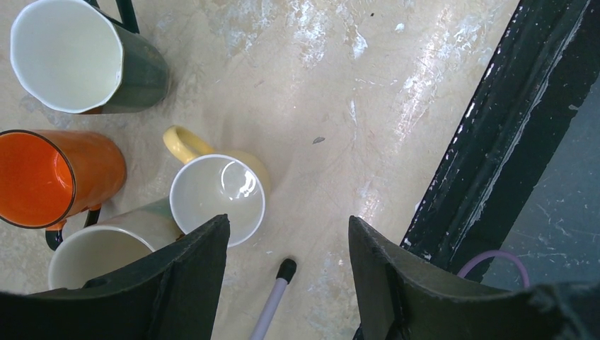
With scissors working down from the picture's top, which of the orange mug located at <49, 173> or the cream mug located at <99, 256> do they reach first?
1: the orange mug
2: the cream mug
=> 1
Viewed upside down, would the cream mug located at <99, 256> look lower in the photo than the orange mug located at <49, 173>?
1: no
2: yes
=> 1
